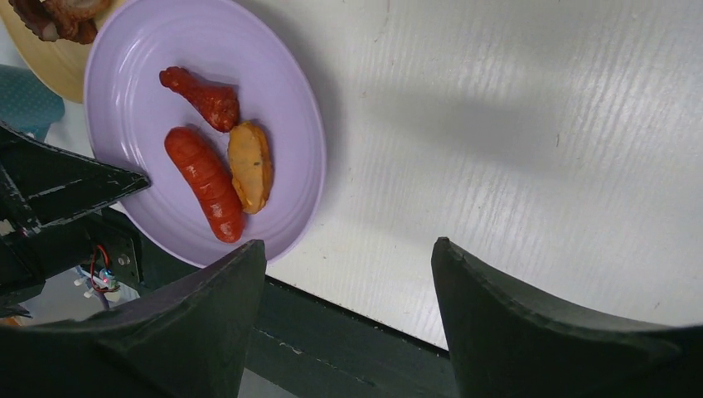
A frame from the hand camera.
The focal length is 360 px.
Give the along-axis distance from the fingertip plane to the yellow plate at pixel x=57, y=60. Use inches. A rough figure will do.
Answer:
10 inches in the pointing direction.
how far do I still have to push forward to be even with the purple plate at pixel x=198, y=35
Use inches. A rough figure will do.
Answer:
About 7 inches.
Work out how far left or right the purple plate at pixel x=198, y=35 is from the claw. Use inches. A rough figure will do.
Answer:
4 inches to the left or so.
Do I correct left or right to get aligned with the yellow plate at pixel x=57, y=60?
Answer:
Left, that's it.
